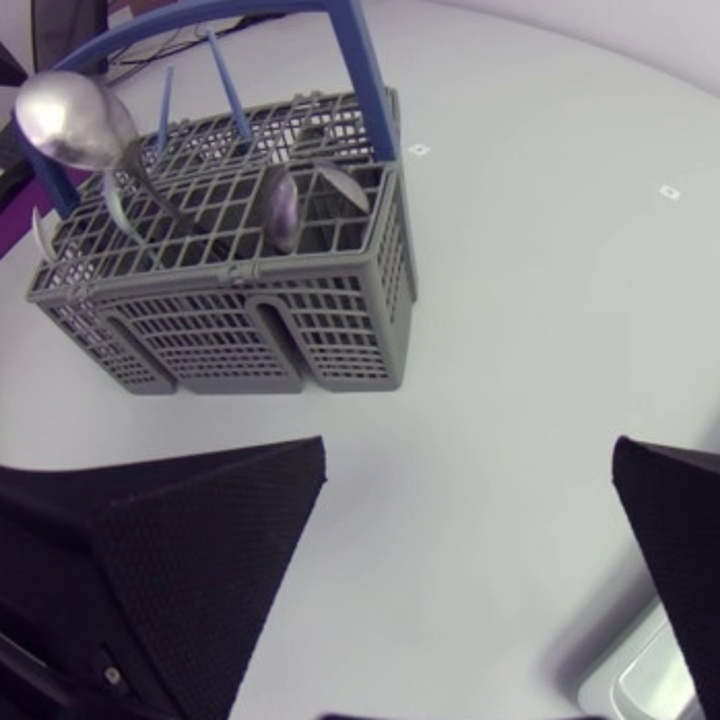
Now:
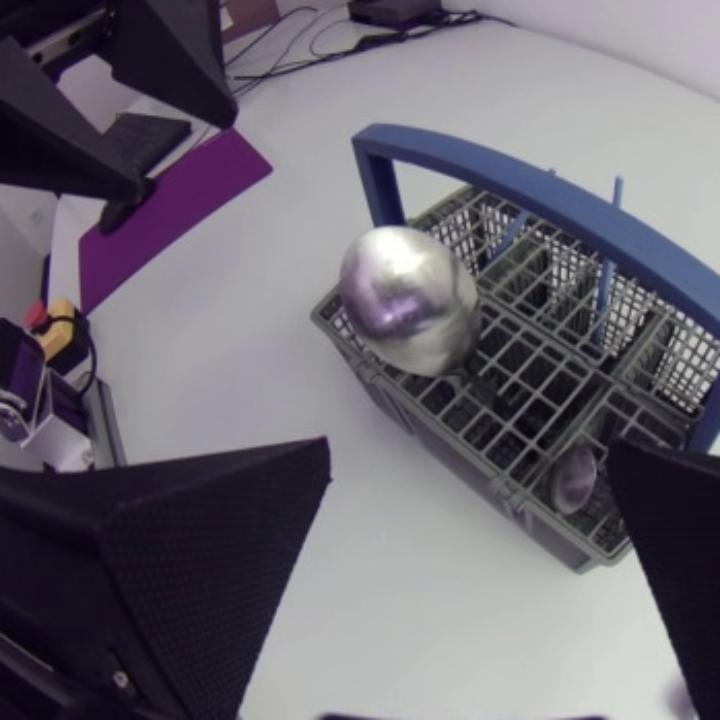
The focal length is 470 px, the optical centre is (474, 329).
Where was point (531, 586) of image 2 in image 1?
[354, 530]
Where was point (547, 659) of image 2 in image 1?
[382, 621]
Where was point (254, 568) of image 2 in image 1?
on the gripper
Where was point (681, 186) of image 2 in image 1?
[542, 113]
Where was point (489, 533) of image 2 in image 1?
hidden
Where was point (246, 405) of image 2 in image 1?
[85, 355]
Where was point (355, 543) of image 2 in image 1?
hidden
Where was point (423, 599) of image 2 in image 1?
hidden
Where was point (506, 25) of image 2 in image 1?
out of view
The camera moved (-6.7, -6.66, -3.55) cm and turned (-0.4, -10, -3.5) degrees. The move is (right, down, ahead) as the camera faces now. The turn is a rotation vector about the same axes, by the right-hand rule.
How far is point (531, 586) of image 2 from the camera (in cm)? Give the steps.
Match in image 1: (354, 530)
Lens distortion: too large to triangulate
Depth by eye ≈ 27.5 cm
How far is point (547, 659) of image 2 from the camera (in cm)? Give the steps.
Match in image 1: (382, 621)
Lens distortion: too large to triangulate
Depth by eye ≈ 24.5 cm
